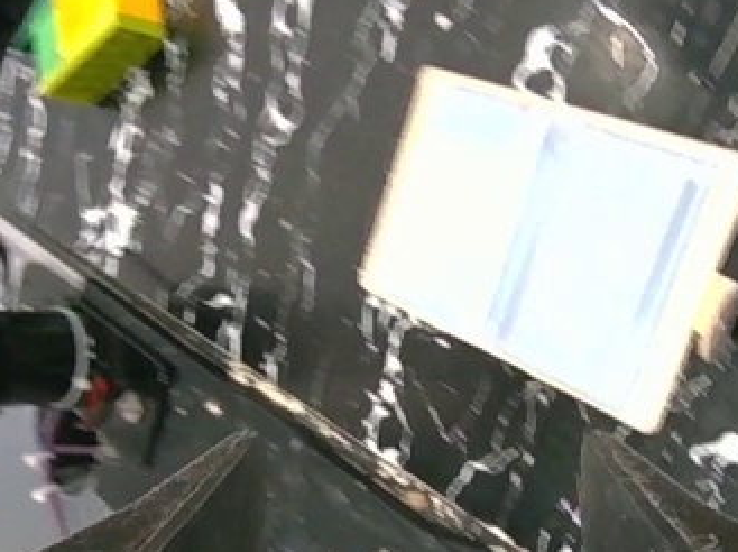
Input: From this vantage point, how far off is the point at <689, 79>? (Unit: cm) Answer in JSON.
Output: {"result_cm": 31.4}
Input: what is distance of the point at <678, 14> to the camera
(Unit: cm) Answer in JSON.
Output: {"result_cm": 31.9}
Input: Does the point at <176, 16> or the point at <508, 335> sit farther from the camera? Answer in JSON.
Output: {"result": "point at <176, 16>"}
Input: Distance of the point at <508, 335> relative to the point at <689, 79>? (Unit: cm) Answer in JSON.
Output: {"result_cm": 11.9}
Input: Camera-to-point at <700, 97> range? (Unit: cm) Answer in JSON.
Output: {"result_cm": 31.1}
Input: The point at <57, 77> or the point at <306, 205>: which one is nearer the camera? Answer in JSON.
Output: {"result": "point at <306, 205>"}
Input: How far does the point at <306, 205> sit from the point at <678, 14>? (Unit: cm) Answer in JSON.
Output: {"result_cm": 20.7}
